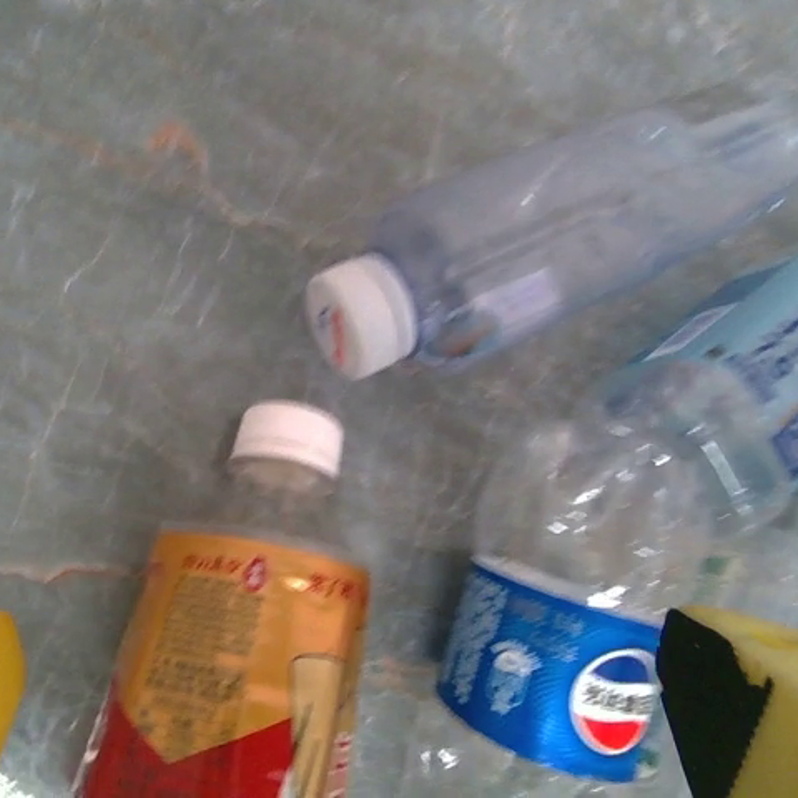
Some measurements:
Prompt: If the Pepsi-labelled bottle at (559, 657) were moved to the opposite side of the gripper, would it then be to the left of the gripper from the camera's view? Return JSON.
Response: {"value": "yes"}

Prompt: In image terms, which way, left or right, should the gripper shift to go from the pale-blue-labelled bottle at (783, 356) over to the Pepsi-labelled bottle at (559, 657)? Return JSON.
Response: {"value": "left"}

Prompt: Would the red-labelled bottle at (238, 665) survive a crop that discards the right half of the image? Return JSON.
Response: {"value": "yes"}

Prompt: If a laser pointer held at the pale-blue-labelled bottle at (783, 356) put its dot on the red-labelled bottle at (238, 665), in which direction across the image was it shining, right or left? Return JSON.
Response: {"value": "left"}

